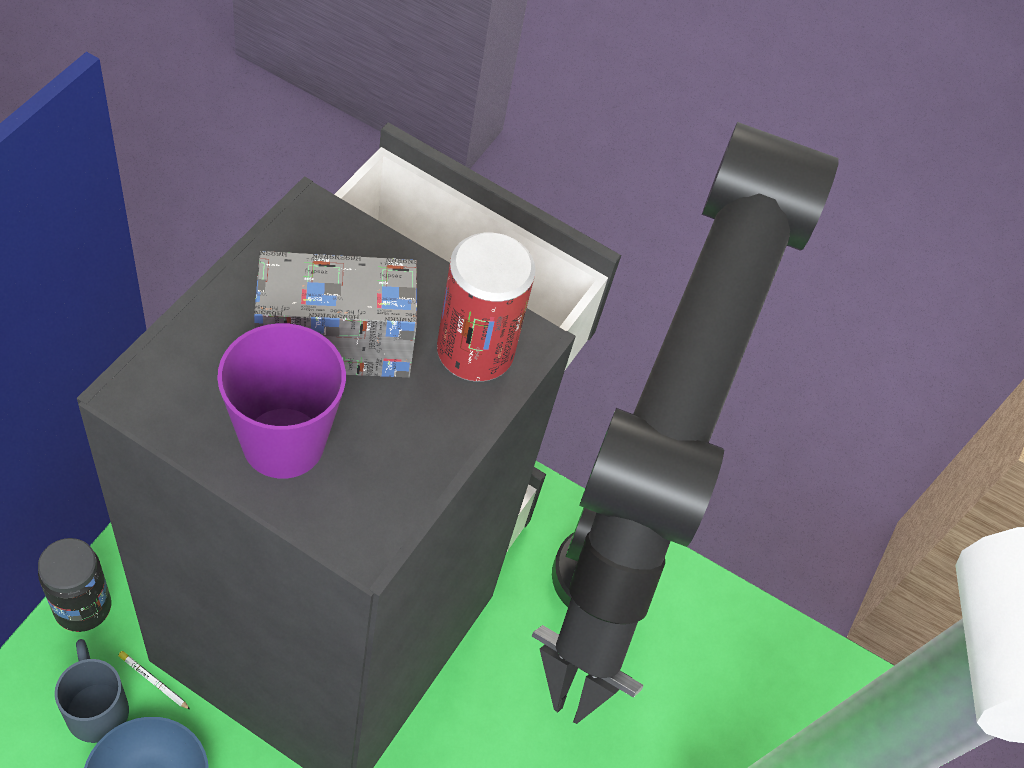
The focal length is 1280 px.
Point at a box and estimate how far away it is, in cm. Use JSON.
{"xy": [345, 305], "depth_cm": 99.1}
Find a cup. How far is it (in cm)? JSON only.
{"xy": [282, 394], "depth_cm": 100.7}
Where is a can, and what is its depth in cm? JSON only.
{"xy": [484, 305], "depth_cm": 97.0}
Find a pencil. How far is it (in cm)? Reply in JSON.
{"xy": [153, 679], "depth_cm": 145.7}
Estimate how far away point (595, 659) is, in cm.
110.6
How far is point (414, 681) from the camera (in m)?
1.365
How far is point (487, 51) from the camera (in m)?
2.701
